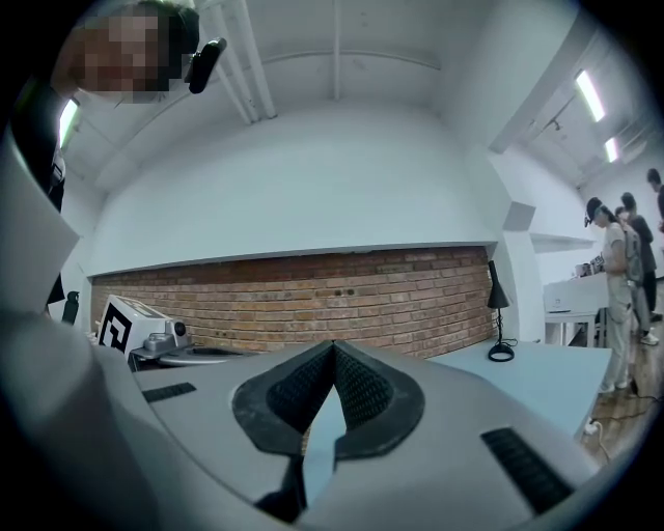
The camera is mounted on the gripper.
Using depth, how far is the surface at [469, 300] from the surface at [278, 250]?
(a) 84.9 centimetres
(b) 124.9 centimetres
b
what's the real distance the surface at [471, 210] to the surface at [210, 217]
(a) 179.7 centimetres
(b) 304.0 centimetres
a
The surface at [214, 371] and the surface at [469, 300]: which one is nearer to the camera?
(a) the surface at [469, 300]
(b) the surface at [214, 371]
b
Say whether the surface at [312, 233] is located less than 200 centimetres from the camera that shot this.
(a) Yes
(b) No
a
The surface at [214, 371] to the surface at [312, 233], how far?
(a) 79.7 centimetres
(b) 38.5 centimetres
a
Depth estimate for the surface at [278, 250], please.
(a) 161.2 centimetres
(b) 79.9 centimetres
b
